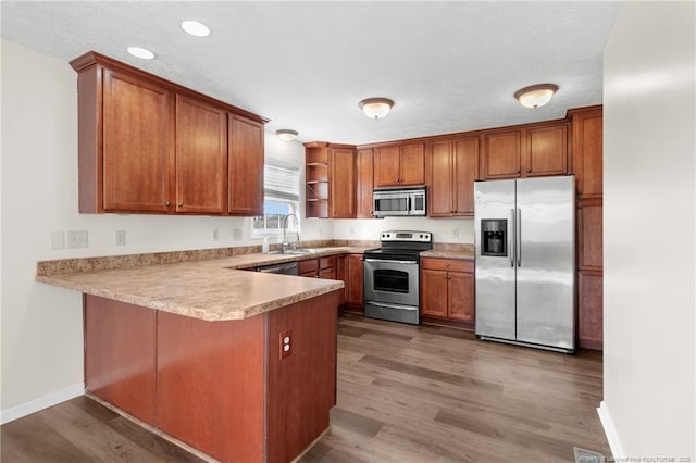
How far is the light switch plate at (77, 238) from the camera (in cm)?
248.9
